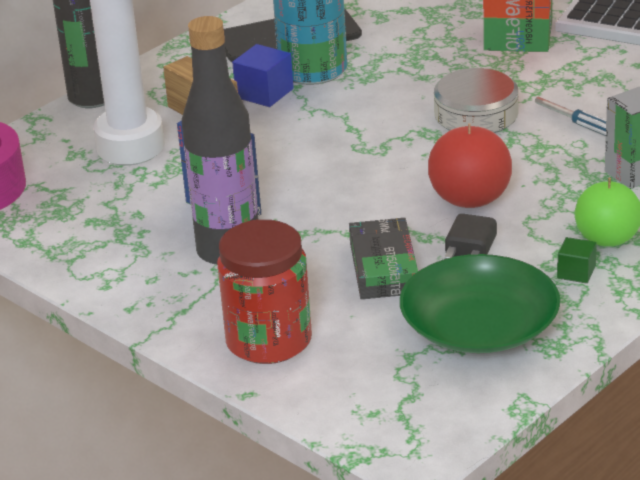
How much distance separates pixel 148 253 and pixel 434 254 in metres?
0.264

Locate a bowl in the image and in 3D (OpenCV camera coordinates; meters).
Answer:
(479, 302), at (0.139, 0.054, 1.623)

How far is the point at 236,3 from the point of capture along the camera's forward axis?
2.232 m

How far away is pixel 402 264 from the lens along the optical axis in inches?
64.66

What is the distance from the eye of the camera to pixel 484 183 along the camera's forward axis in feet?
5.619

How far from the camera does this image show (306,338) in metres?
1.577

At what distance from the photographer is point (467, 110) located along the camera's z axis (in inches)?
72.61

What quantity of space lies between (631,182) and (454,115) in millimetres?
198

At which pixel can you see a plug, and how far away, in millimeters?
(470, 235), 1677 millimeters

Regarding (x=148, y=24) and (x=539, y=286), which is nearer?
(x=539, y=286)

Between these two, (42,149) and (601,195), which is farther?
(42,149)

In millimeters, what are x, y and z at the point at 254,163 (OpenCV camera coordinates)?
(-61, -71, 1731)

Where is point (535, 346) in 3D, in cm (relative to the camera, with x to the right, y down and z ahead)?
(18.2, 9.0, 157.3)

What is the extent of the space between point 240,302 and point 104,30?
1.248 ft

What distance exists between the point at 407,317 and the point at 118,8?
1.436 feet

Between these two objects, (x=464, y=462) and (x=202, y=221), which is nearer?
(x=464, y=462)

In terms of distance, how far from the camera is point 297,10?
6.292 ft

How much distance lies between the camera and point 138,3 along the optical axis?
2110 millimetres

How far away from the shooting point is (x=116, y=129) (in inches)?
72.66
